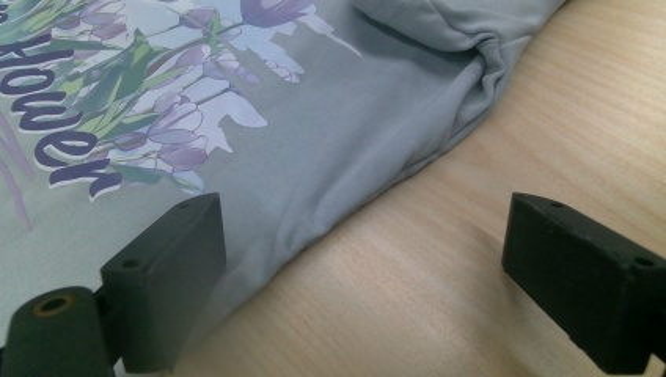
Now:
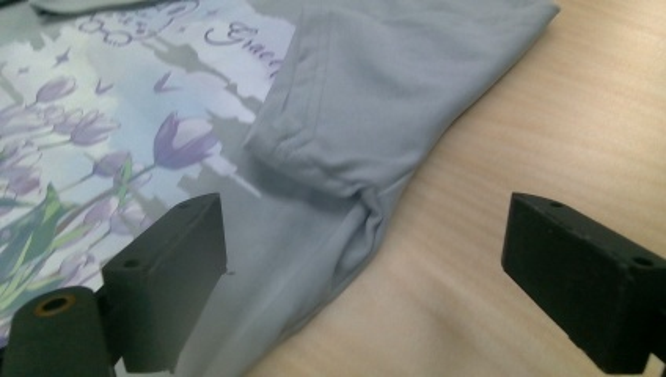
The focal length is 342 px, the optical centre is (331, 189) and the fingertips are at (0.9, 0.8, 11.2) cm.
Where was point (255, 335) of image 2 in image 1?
[376, 166]
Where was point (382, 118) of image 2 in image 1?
out of view
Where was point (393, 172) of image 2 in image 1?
[516, 27]
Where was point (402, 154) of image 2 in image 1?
[522, 16]
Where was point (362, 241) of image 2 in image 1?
[480, 95]
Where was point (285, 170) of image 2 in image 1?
[397, 19]
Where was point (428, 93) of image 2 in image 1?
out of view
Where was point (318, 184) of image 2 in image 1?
[435, 33]
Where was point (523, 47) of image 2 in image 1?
out of view
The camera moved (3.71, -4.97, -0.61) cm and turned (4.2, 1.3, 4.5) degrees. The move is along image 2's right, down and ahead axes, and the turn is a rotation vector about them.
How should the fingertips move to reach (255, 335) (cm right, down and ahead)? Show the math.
In image 1: (376, 166)
Lens distortion: small
Without the rotation = (376, 166) rotated by (-4.2, -1.3, -4.5) degrees = (367, 188)
Disparity in y = 188 - 335 = -147 px
Pixels from centre = 188 - 189 = -1 px
Depth = (focal length × move down - pixels from centre × move ahead) / disparity = (342 × (-4.97) - (-1) × (-0.61)) / (-147) = (-1699.74 - 0.61) / (-147) = -1700.35 / (-147) = 11.6 cm
Right of the camera = (x - centre x) × depth / focal length = (255 - 331) × 11.6 / 342 = -2.6 cm
Down from the camera = (y - centre y) × depth / focal length = (335 - 189) × 11.6 / 342 = 5.0 cm
From the fingertips = (right, down, depth) - fingertips = (-2.6, 5.0, 11.6) - (0.9, 0.8, 11.2) = (-3.5, 4.2, 0.4) cm
Between the fingers? no
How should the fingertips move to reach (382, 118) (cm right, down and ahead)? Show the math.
In image 1: out of view, so can't triangulate
Depth ≈ 16.9 cm
Right of the camera = (x - centre x) × depth / focal length = (382 - 331) × 16.9 / 342 = 2.5 cm
Down from the camera = (y - centre y) × depth / focal length = (118 - 189) × 16.9 / 342 = -3.5 cm
From the fingertips = (right, down, depth) - fingertips = (2.5, -3.5, 16.9) - (0.9, 0.8, 11.2) = (1.6, -4.3, 5.7) cm
Between the fingers? no
